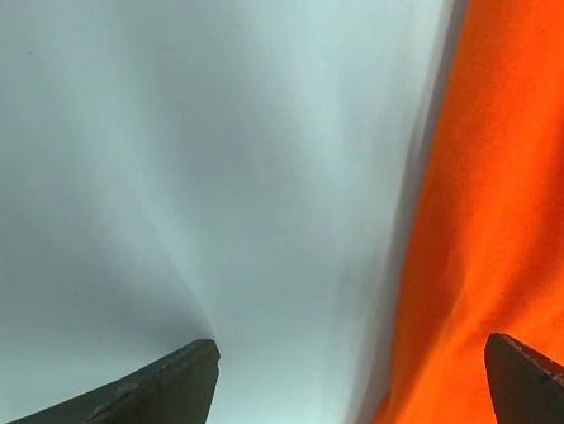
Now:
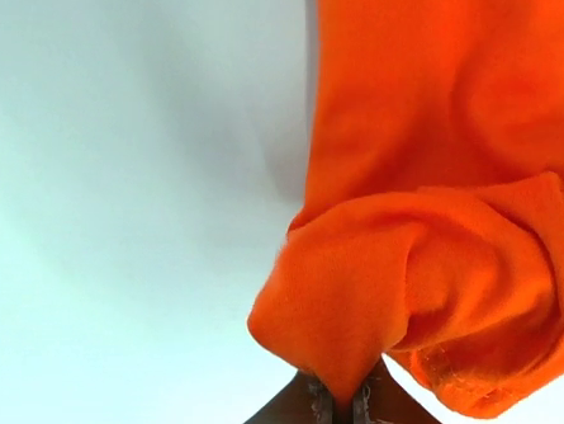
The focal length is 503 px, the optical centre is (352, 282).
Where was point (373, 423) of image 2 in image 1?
on the gripper
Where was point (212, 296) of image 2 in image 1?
[301, 349]
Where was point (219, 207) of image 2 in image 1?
[337, 243]
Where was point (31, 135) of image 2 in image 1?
[129, 134]
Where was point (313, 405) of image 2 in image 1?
on the gripper
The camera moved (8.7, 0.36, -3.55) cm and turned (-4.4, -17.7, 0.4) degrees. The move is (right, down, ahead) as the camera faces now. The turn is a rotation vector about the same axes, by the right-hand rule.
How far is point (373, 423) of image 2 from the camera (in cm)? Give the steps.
Match in image 1: it moves with the camera, so can't triangulate
Estimated depth ~ 8.4 cm
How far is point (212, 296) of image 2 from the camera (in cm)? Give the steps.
Match in image 1: (301, 349)
Lens distortion: small
Corrected for the turn = (301, 349) rotated by (4.4, 17.7, -0.4) degrees = (458, 310)
Shift in x = 458 - 212 = 246 px
Pixels from centre = 458 - 352 = 106 px
Depth = (focal length * move right - pixels from centre * move ahead) / shift = (503 * 8.7 - 106 * (-3.55)) / 246 = (4376.1 - (-376.3)) / 246 = 4752.4 / 246 = 19.3 cm
